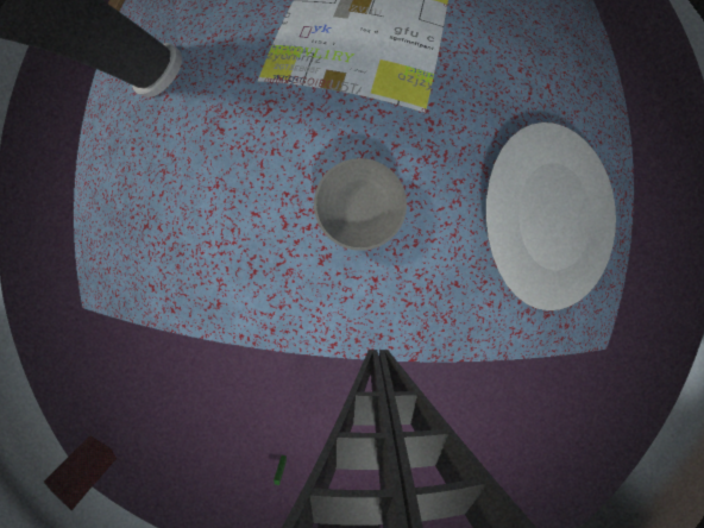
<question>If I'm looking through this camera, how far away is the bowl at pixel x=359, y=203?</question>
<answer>roughly 11.5 in</answer>
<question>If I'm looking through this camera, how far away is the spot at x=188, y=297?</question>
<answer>roughly 12.7 in</answer>
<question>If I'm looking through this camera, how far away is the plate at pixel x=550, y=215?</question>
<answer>roughly 11.3 in</answer>
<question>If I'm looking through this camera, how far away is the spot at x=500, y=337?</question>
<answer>roughly 12.6 in</answer>
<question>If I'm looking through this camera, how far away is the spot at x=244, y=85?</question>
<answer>roughly 10.7 in</answer>
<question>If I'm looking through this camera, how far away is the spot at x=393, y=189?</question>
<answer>roughly 11.0 in</answer>
